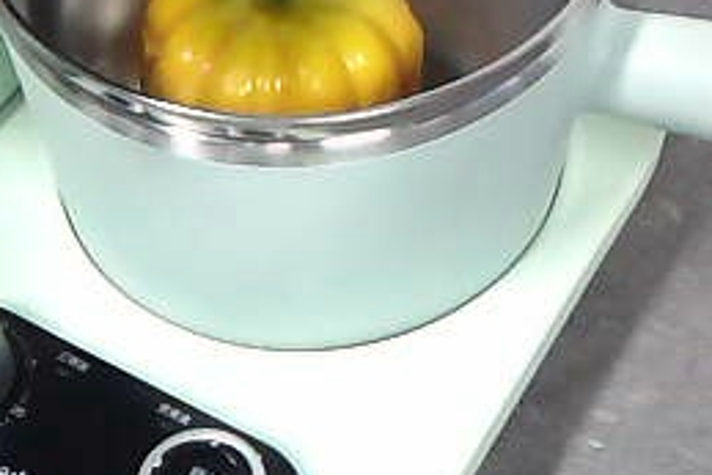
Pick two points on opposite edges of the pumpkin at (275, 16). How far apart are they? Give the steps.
Actual size ≈ 7.5 cm
Opposite edges: (147, 16), (413, 16)
Size in the image = 413 − 147 = 266 px
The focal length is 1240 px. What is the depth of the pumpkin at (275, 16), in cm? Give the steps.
Depth = focal length × actual size / size in the image = 1240 × 7.5 / 266 = 35.0 cm
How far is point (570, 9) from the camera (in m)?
0.277
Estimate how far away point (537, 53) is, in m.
0.276
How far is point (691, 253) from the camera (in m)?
0.420
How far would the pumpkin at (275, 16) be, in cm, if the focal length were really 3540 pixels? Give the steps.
Depth = focal length × actual size / size in the image = 3540 × 7.5 / 266 = 99.8 cm
